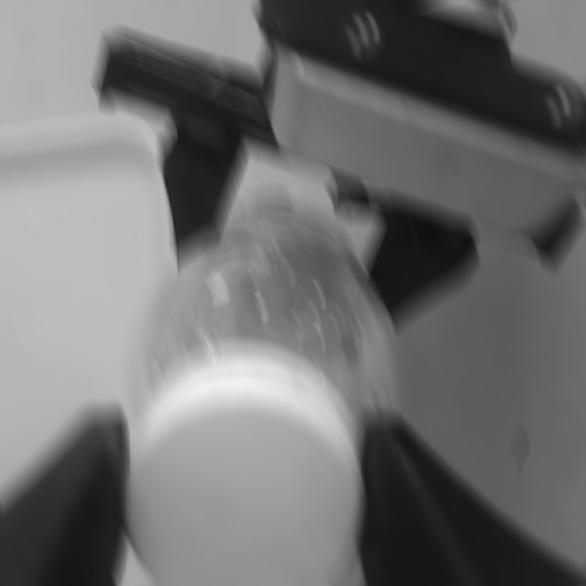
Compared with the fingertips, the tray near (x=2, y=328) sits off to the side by 14 cm left.
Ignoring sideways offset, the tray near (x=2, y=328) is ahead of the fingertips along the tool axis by 27 cm.
